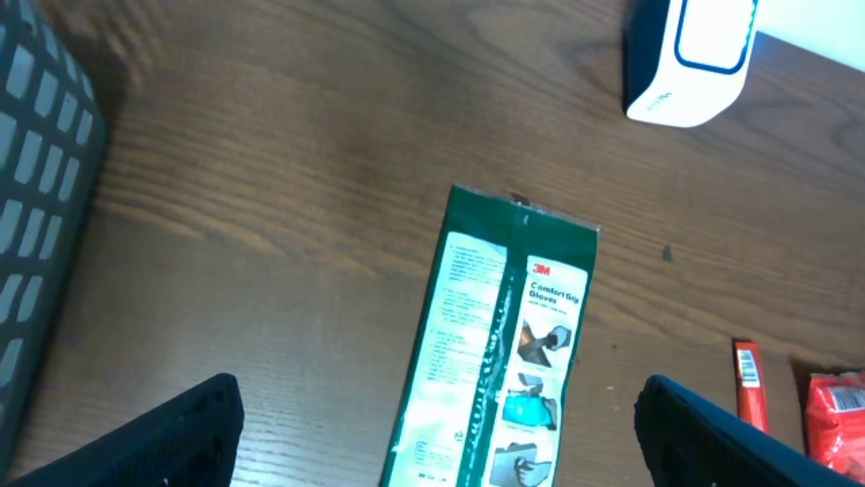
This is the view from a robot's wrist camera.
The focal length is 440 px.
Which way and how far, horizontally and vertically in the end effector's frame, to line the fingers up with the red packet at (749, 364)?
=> right by 11.6 in and down by 8.3 in
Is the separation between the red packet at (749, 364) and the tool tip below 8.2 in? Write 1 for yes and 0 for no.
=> 0
